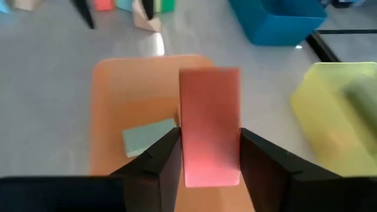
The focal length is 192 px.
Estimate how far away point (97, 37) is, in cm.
30.4
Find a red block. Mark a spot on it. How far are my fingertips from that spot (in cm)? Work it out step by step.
Where the fingertips would meet: at (207, 139), depth ≈ 10.9 cm
Red block: at (210, 127), depth ≈ 9.4 cm
Forward = object depth − fingertip depth = 9.4 − 10.9 = -1.5 cm
Right of the fingertips ≈ 0.0 cm
Down from the fingertips ≈ -0.8 cm
Total distance = √(forward² + right² + down²) = √((-1.5)² + 0.0² + (-0.8)²) = 1.7 cm
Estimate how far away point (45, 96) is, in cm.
23.7
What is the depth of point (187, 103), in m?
0.093
